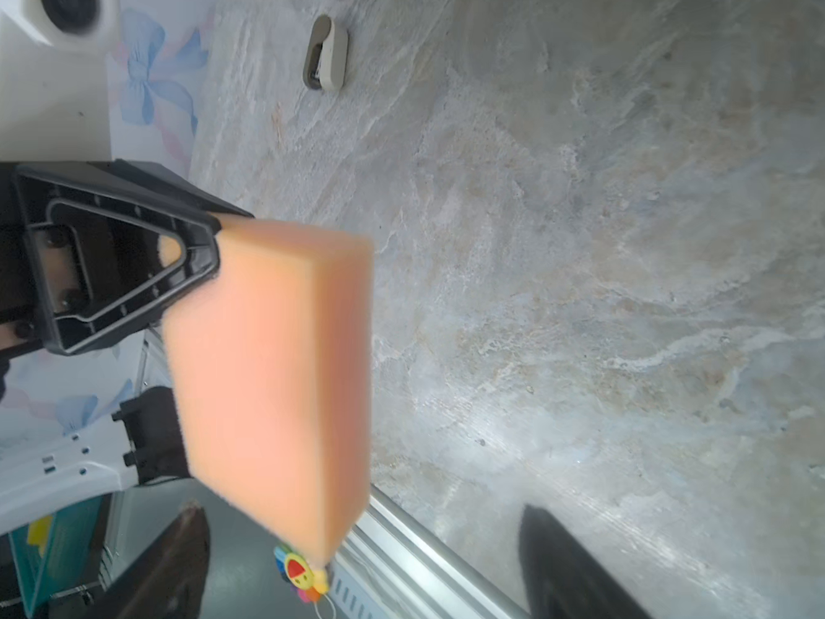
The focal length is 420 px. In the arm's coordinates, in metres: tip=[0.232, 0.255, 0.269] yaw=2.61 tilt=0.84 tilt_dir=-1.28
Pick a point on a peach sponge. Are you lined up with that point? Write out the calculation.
Peach sponge: at (275, 385)
Spot straight below the gripper: (590, 389)
Error right in the picture: about -0.043 m
Error up in the picture: about 0.027 m
Picture right, in the arm's axes = (cos(yaw), sin(yaw)) = (cos(2.61), sin(2.61)) = (-0.862, 0.507)
Picture up, in the arm's axes = (-sin(yaw), cos(yaw)) = (-0.507, -0.862)
Move = error right * picture right + error up * picture up = -0.043 * (-0.862, 0.507) + 0.027 * (-0.507, -0.862) = (0.023, -0.045) m
Target = tip + move = (0.232, 0.255) + (0.023, -0.045) = (0.255, 0.210) m
Length of the move = sqrt(0.023^2 + (-0.045)^2) = 0.051 m
Lined up (within 0.02 m)? 0.051 >= 0.02, so no
